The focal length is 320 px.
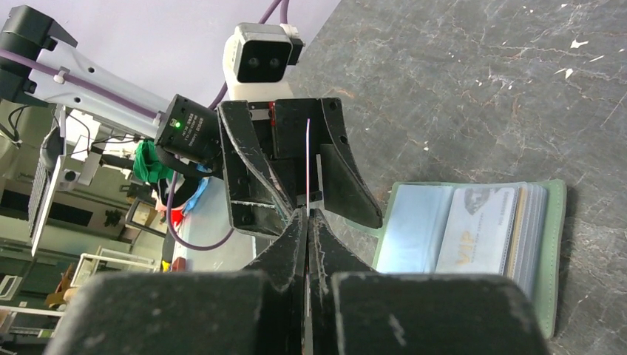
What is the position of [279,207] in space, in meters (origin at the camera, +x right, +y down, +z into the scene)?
(-0.021, 0.019, 0.212)

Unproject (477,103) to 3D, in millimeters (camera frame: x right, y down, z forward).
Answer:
(158, -72, 304)

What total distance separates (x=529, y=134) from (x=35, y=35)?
0.459 metres

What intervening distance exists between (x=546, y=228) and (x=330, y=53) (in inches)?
19.30

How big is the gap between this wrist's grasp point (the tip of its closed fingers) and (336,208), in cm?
12.3

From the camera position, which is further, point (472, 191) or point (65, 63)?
point (65, 63)

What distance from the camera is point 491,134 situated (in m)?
0.280

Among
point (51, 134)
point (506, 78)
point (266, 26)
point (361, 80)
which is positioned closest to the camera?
point (266, 26)

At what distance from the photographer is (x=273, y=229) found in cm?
22.8

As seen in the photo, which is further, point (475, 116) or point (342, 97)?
point (342, 97)

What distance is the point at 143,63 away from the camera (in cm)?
74.0

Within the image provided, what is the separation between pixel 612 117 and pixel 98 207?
615.8cm

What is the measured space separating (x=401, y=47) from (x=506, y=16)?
140 mm

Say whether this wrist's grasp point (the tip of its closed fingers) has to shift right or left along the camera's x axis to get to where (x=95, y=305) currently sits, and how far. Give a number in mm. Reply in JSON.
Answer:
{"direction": "left", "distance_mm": 20}

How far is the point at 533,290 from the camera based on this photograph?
0.205m

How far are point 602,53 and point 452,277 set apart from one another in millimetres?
299

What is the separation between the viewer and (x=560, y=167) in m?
0.228

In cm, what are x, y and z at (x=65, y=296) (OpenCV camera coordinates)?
(-324.4, 155.6, 416.7)

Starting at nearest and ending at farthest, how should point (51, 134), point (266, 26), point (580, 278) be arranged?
point (580, 278) → point (266, 26) → point (51, 134)

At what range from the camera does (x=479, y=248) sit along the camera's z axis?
233 mm

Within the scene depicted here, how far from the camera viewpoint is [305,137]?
0.913ft

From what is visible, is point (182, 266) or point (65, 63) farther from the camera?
point (182, 266)

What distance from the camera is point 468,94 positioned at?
12.44 inches

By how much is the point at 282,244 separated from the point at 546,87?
10.66 inches

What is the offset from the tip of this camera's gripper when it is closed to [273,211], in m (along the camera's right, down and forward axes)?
(-0.025, 0.006, 0.073)

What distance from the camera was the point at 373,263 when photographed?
0.327 metres

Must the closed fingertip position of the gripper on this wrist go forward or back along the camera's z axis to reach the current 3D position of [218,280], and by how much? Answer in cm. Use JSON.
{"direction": "back", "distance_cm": 11.6}
